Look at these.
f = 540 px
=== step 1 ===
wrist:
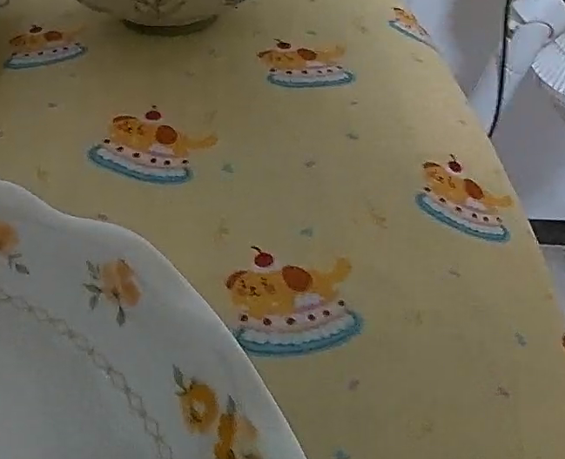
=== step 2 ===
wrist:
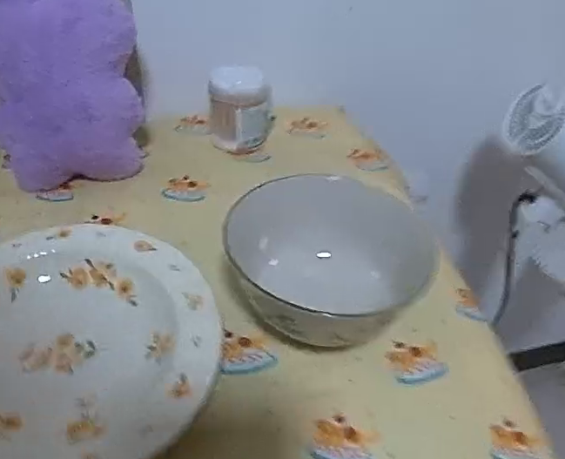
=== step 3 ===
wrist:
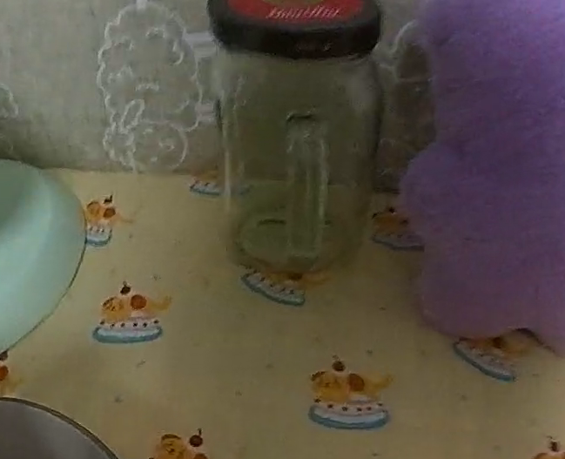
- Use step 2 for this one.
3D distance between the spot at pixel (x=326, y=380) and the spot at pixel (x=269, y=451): 6.2 centimetres
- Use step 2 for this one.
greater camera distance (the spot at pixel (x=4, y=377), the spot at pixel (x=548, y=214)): the spot at pixel (x=548, y=214)
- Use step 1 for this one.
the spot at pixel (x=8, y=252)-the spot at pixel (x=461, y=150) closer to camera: the spot at pixel (x=8, y=252)
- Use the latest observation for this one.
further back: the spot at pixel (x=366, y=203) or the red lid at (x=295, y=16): the spot at pixel (x=366, y=203)
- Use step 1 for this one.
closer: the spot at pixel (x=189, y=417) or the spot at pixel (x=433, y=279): the spot at pixel (x=189, y=417)
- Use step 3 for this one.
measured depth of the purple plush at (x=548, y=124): 19.8 centimetres
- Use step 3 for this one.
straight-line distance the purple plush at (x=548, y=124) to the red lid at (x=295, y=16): 10.6 centimetres
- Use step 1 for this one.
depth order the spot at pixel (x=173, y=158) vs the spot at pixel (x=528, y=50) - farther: the spot at pixel (x=528, y=50)
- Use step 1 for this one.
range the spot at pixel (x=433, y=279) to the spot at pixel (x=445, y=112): 8.7 centimetres
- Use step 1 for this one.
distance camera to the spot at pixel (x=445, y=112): 22.2 centimetres
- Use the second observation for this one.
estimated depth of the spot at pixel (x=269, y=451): 28.1 centimetres
